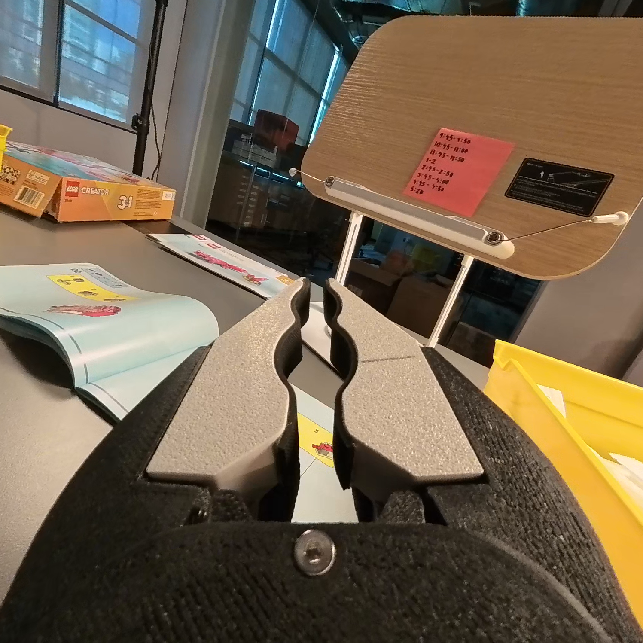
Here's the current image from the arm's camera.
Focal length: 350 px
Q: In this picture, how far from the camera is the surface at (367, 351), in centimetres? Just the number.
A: 9.5
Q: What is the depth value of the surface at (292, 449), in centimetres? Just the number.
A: 7.9
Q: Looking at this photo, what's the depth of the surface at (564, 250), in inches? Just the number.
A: 11.3
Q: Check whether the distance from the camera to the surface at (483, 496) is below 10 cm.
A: yes
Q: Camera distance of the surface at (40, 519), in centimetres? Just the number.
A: 14.1
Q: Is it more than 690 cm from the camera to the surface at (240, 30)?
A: no
